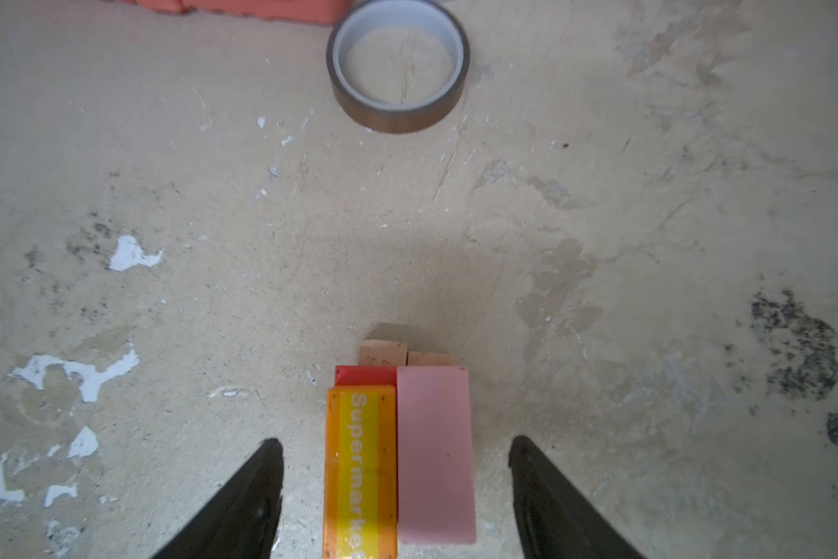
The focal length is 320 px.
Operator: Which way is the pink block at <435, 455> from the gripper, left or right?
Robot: For alignment with the pink block at <435, 455>, the direction of travel is right.
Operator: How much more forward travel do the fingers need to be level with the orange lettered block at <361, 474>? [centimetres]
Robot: In the gripper's forward direction, the gap from the tips to the orange lettered block at <361, 474> measures 1.5 centimetres.
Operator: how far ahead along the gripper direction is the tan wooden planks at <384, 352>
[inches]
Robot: Depth-wise, along the approach, the tan wooden planks at <384, 352> lies in front of the fingers by 2.6 inches.
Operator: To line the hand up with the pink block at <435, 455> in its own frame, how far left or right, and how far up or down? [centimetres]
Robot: The sideways and vertical offset from the gripper's axis to the pink block at <435, 455> is 1.7 centimetres right and 2.6 centimetres down.
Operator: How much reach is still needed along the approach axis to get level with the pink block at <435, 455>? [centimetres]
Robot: Ignoring sideways offset, the pink block at <435, 455> is ahead of the fingertips along the gripper's pointing direction by 1.9 centimetres.
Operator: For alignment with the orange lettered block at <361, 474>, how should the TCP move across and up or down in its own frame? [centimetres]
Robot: The in-plane displacement from the gripper axis to the orange lettered block at <361, 474> amounts to 1.2 centimetres left and 3.1 centimetres down.
